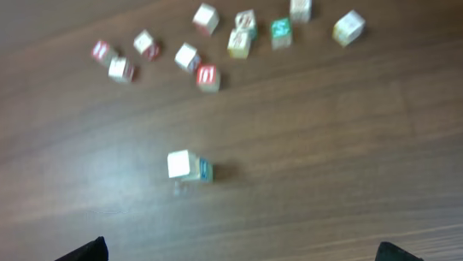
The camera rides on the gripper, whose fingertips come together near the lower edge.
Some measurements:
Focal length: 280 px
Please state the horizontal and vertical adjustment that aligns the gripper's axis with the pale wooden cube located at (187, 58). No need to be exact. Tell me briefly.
Approximately 94 millimeters left and 22 millimeters up.
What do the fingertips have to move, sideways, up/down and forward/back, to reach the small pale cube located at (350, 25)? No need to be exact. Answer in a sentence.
Go 166 millimeters right, 75 millimeters up and 397 millimeters forward.
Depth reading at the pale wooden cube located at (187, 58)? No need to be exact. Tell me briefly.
Roughly 473 millimeters.
